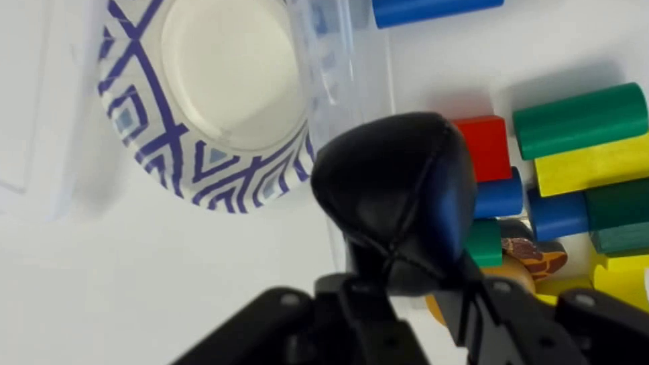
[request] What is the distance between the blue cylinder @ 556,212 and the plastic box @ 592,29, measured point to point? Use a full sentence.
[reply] Measured in 3D, the distance from the blue cylinder @ 556,212 to the plastic box @ 592,29 is 103 mm.
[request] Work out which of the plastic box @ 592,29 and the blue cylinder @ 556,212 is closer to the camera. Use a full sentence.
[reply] Looking at the plastic box @ 592,29 and the blue cylinder @ 556,212, the camera sits closer to the plastic box.
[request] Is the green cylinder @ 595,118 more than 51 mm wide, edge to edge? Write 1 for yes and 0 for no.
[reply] 0
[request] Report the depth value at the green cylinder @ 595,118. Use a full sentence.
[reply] The distance between the camera and the green cylinder @ 595,118 comes out to 256 mm.
